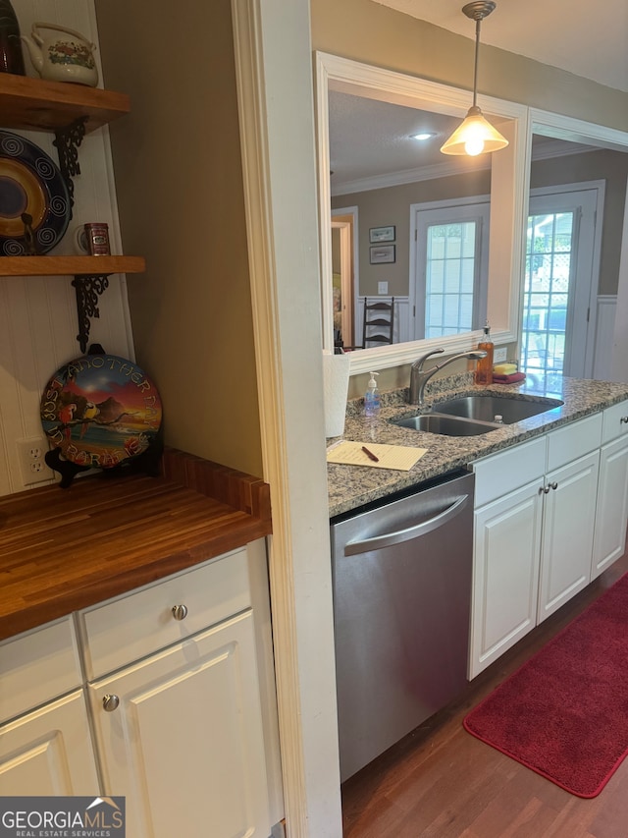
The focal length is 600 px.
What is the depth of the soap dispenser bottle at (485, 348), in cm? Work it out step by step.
Edges: (486, 323), (482, 385)
Real size ≈ 28.6 cm
Size in the image = √((486 − 482)² + (385 − 323)²) = 62 px
Distance = focal length × real size / size in the image = 600 × 28.6 / 62 = 276.8 cm
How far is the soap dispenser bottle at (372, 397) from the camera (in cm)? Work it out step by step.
Edges: (372, 372), (371, 416)
Real size ≈ 16.9 cm
Size in the image = √((372 − 371)² + (416 − 372)²) = 44 px
Distance = focal length × real size / size in the image = 600 × 16.9 / 44 = 230.5 cm
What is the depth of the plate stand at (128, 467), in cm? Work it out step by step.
Edges: (45, 463), (162, 454)
Real size ≈ 30.6 cm
Size in the image = √((162 − 45)² + (463 − 454)²) = 117 px
Distance = focal length × real size / size in the image = 600 × 30.6 / 117 = 156.9 cm
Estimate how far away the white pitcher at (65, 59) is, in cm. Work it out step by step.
Edges: (26, 47), (95, 47)
Real size ≈ 14.1 cm
Size in the image = 95 − 26 = 69 px
Distance = focal length × real size / size in the image = 600 × 14.1 / 69 = 122.6 cm
